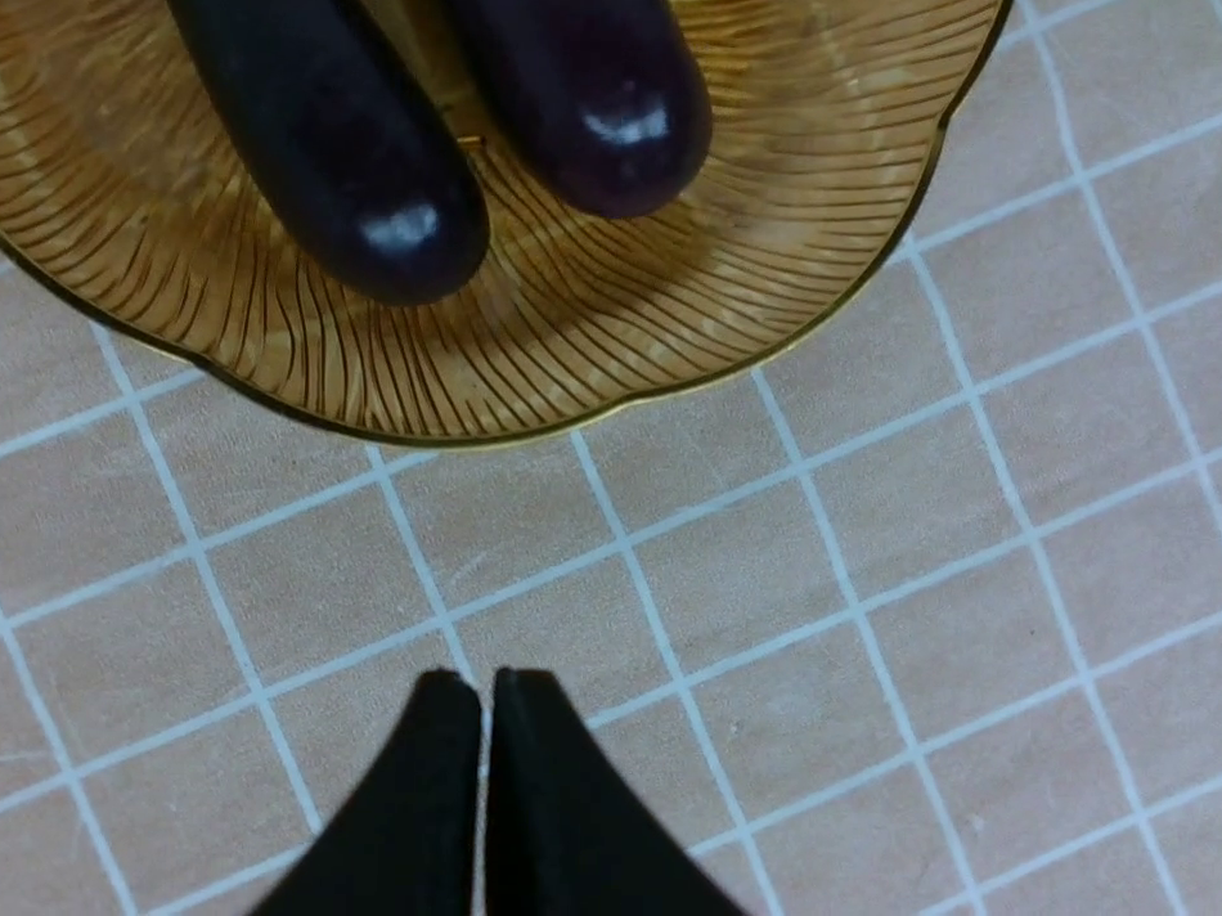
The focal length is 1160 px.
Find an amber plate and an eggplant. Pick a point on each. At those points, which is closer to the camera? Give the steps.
Amber plate: pixel (614, 313), depth ≈ 27.5 cm
Eggplant: pixel (362, 174), depth ≈ 24.5 cm
Compare the depths: 24.5 < 27.5
Answer: eggplant
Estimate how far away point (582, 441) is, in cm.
28.7
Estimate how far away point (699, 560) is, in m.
0.289
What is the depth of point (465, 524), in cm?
28.5
